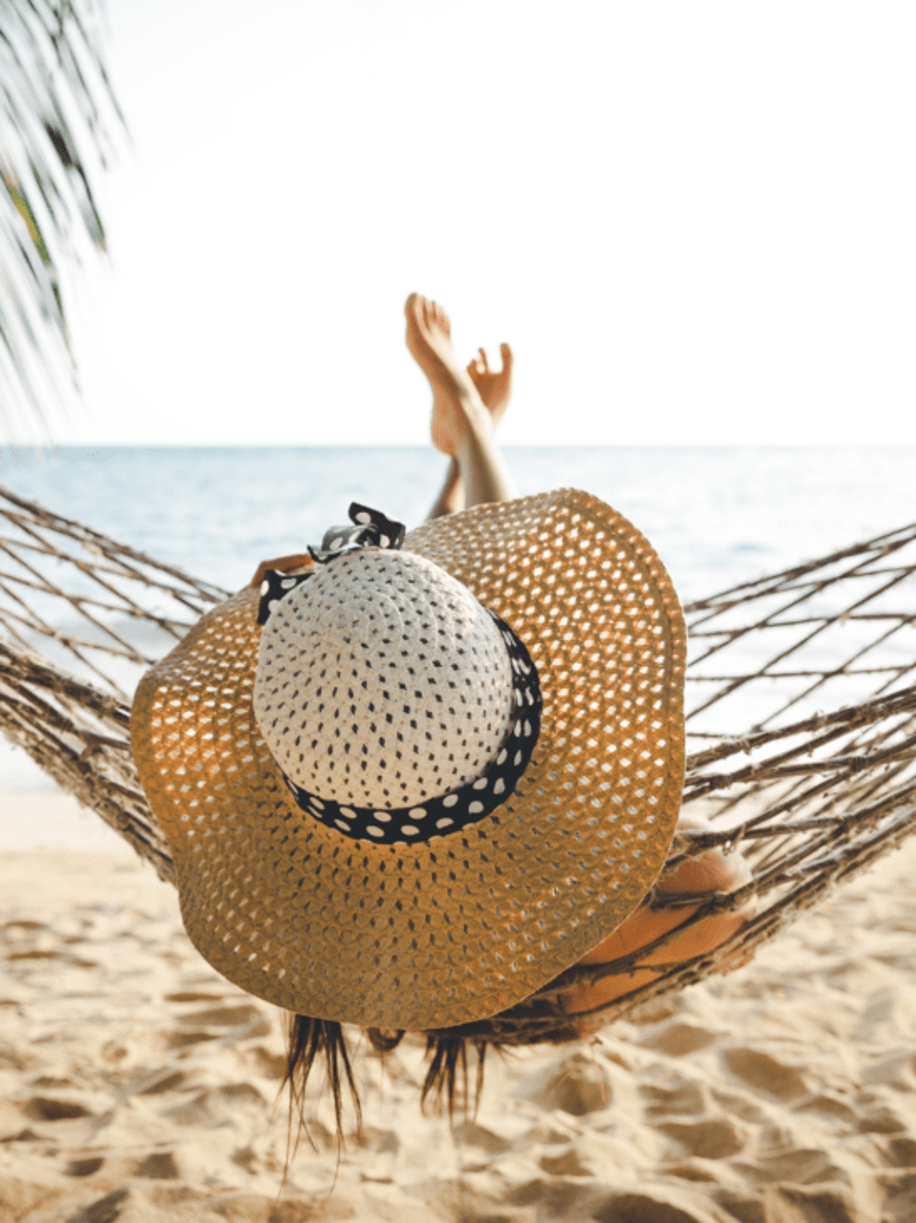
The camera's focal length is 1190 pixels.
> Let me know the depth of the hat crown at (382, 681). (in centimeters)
79 centimeters.
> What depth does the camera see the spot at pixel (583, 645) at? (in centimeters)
93 centimeters.
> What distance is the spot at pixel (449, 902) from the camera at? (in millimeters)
854 millimeters.
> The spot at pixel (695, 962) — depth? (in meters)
0.99 meters.
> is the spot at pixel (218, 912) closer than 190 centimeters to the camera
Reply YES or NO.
YES.
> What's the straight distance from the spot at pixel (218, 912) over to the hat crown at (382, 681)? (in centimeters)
24 centimeters.
